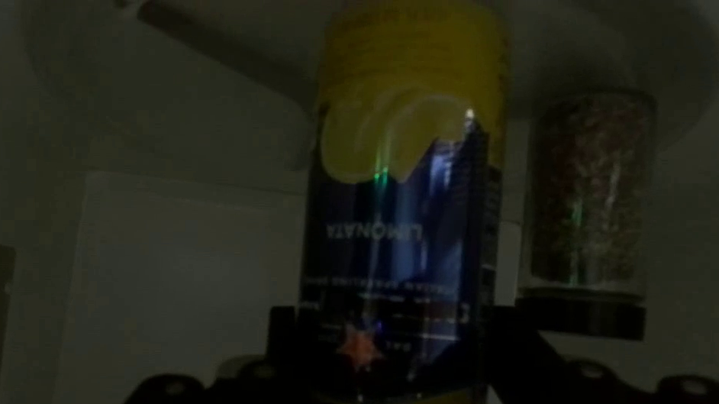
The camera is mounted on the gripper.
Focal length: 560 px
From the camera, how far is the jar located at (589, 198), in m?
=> 0.199 m.
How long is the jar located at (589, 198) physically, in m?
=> 0.086 m.
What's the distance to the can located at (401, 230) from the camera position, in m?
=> 0.143 m.
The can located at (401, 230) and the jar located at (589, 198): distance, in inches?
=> 3.8 in.
